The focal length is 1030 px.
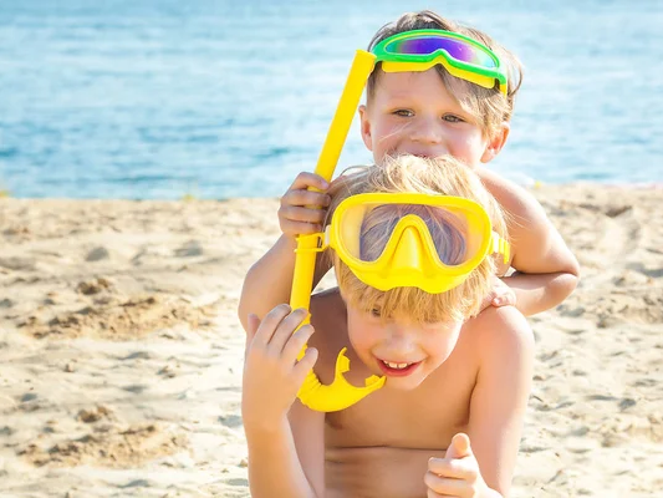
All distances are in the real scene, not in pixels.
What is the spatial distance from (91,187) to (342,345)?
32.5ft

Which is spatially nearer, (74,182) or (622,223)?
(622,223)

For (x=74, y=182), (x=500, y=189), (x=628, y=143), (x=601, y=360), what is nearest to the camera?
(x=500, y=189)

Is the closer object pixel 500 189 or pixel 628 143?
pixel 500 189

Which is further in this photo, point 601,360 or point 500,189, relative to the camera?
point 601,360

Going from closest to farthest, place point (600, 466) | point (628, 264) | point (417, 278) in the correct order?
1. point (417, 278)
2. point (600, 466)
3. point (628, 264)

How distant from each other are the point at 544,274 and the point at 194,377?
211 cm

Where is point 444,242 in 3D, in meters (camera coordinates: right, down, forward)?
(0.27, -0.02, 2.48)

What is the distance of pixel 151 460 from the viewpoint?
4.09 meters

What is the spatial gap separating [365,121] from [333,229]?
3.23 ft

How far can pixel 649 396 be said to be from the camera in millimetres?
4620

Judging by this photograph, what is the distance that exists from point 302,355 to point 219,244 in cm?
463

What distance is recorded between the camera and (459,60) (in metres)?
3.01

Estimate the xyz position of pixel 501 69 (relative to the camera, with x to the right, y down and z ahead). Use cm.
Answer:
(51, -54, 311)

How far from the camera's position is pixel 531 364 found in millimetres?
2922

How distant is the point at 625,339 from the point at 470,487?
3.25m

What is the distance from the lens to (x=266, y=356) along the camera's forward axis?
2.49m

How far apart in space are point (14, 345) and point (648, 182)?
914cm

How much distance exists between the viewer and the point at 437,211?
247 cm

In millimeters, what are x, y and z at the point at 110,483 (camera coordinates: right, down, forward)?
(-831, 880, 3877)

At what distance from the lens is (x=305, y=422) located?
2.85 m

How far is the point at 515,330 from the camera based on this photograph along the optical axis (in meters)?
2.88

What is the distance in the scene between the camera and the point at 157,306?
582cm
